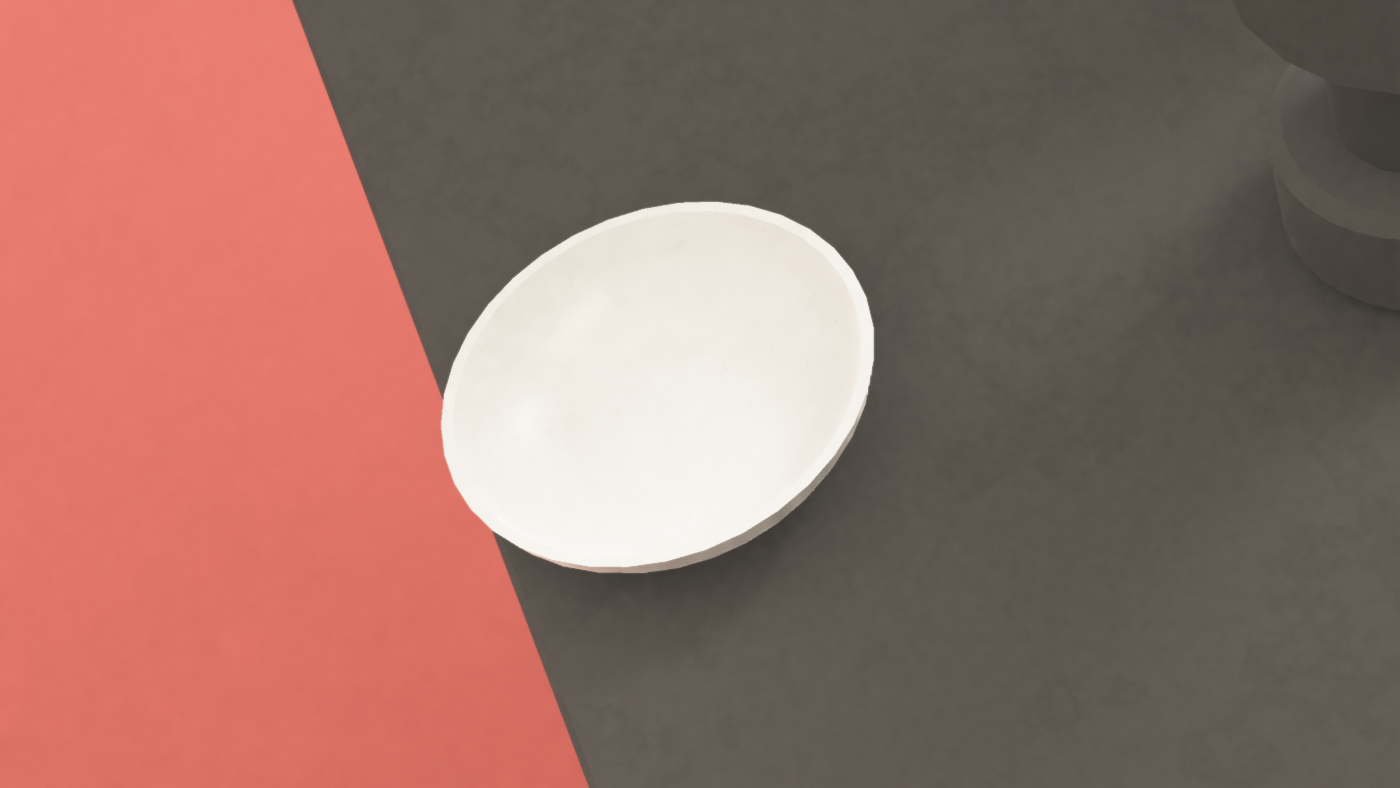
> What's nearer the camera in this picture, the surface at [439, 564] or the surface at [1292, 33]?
the surface at [1292, 33]
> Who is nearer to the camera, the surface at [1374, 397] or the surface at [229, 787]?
the surface at [1374, 397]
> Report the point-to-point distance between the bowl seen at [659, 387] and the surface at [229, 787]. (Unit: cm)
97.9 centimetres
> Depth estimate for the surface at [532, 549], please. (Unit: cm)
70.9 centimetres
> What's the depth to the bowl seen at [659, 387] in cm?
75.7 centimetres
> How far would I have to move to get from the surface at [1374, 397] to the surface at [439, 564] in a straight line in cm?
107.8 centimetres
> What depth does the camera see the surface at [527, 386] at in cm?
76.1 centimetres
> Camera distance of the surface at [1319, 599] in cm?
67.2 centimetres
